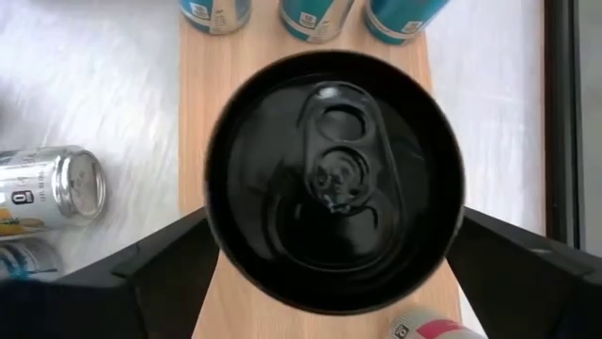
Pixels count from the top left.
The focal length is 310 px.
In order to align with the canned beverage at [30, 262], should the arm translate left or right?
Left, I think.
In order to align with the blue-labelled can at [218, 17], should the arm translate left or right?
Left, I think.
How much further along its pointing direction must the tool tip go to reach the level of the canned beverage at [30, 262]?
Looks like 0.060 metres.
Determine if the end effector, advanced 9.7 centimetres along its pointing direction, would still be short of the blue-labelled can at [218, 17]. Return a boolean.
true
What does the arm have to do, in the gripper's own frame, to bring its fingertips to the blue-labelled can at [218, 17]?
It's 0.065 metres left, 0.079 metres up and 0.131 metres forward.
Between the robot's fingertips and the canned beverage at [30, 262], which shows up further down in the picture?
In the picture, the canned beverage at [30, 262] appears further down.
